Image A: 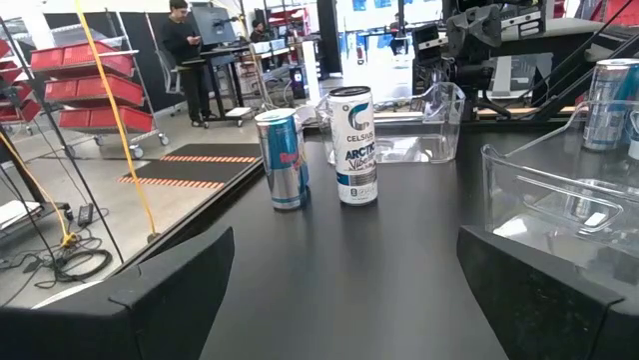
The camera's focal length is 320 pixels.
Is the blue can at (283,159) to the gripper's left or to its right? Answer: From the hand's current position, the blue can at (283,159) is to the left.
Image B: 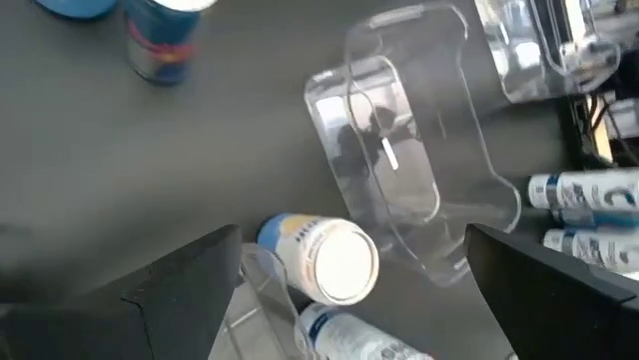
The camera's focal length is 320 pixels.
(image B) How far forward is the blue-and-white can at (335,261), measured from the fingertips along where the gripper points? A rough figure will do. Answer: Counting only the direction the gripper points, the blue-and-white can at (335,261) is ahead of the jaw tips by 10 centimetres.
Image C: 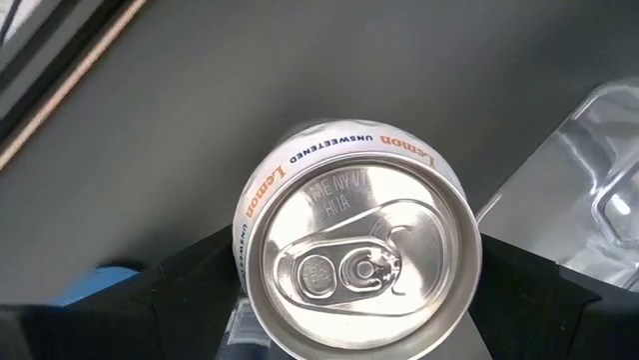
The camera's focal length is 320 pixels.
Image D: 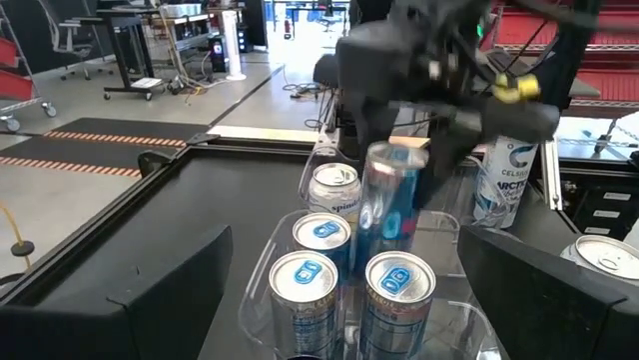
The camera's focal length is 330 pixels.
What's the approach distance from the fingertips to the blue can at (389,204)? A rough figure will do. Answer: The gripper's remaining advance to be level with the blue can at (389,204) is 14 centimetres.
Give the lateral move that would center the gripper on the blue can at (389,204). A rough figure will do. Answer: The off-center distance of the blue can at (389,204) from the gripper centerline is 4 centimetres right.
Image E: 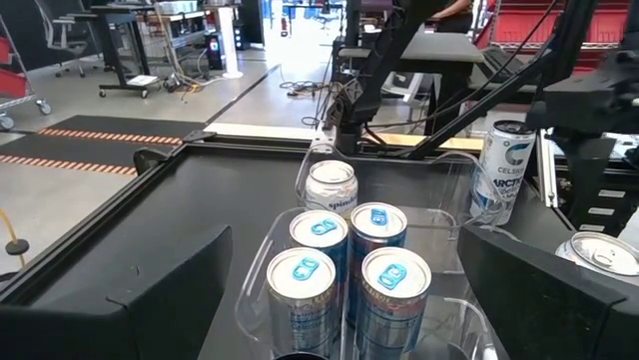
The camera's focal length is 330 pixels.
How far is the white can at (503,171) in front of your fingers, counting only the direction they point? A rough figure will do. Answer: The forward distance from the fingertips along the tool axis to the white can at (503,171) is 34 centimetres.
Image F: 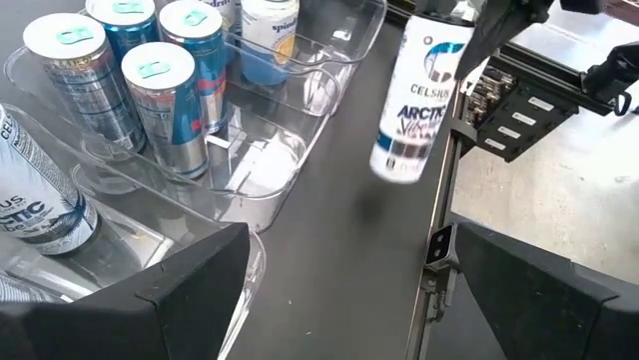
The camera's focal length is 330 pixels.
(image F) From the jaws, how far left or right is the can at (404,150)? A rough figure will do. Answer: The arm's lateral step to align the jaws with the can at (404,150) is 7 centimetres right.
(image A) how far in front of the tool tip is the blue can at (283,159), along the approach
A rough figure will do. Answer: In the gripper's forward direction, the gap from the tips to the blue can at (283,159) measures 33 centimetres.
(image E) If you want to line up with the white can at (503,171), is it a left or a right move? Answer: In the photo, the white can at (503,171) is found to the right of the gripper.
